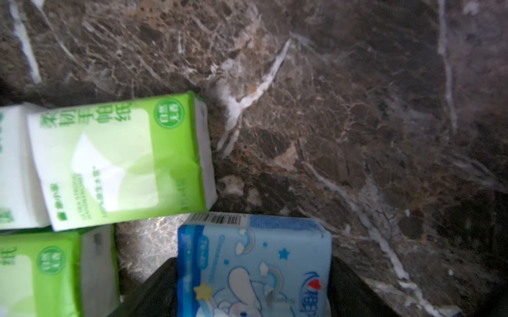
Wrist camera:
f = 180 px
Going to the green packet at (122, 156) after the blue-and-white cartoon pocket tissue packet at (254, 261), would the gripper head left or right?
=> Left.
Which has less clearance from the photo's top edge, the blue-and-white cartoon pocket tissue packet at (254, 261) or the green packet at (122, 156)?
=> The green packet.
Suppose I flip the picture like a mirror. Where does the blue-and-white cartoon pocket tissue packet at (254, 261) land relative to the green packet at (122, 156): right or left?
=> Left.
